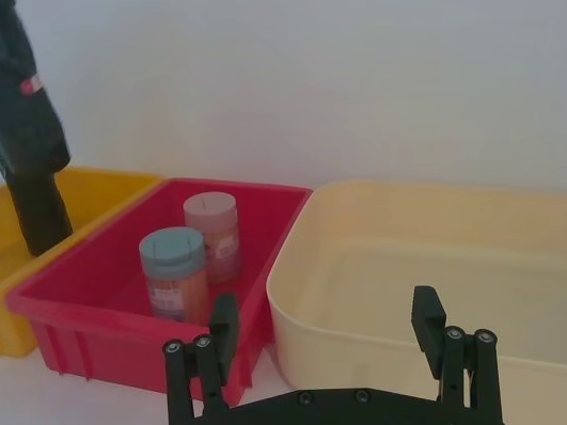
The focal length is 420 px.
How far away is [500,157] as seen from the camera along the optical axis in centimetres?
46.1

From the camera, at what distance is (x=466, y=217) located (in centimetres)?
44.3

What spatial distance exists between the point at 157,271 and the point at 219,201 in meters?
0.107

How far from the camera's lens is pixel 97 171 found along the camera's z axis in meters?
0.529

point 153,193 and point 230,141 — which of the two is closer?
point 153,193

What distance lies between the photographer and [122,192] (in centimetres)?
52.4

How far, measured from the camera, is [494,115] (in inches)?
17.49

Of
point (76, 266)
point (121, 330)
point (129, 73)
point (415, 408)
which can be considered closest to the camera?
point (415, 408)

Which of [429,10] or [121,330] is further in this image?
[429,10]

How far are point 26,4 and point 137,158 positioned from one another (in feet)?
0.734

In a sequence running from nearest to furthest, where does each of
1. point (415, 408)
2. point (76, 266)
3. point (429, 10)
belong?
point (415, 408)
point (76, 266)
point (429, 10)

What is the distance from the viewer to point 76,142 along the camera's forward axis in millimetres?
602

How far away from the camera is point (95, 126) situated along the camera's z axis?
582 mm

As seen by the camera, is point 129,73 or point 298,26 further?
point 129,73

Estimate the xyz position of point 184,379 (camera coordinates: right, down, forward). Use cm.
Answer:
(-3.1, 5.3, 13.6)

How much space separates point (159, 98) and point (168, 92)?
1.6 centimetres

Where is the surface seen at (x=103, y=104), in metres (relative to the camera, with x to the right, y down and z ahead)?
(-0.238, -0.143, 0.564)

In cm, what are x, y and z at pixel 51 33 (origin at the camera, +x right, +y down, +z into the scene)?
(-29.0, -22.5, 53.6)

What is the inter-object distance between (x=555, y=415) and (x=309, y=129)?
0.370 metres

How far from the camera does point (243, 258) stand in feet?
1.502

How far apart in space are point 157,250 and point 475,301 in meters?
0.292

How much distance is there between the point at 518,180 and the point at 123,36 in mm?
499

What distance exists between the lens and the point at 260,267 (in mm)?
446
